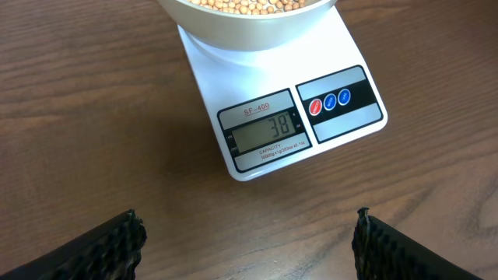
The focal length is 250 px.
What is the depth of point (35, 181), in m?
0.21
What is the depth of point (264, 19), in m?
0.14
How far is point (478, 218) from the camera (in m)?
0.22
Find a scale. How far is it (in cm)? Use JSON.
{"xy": [292, 101], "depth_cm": 22.0}
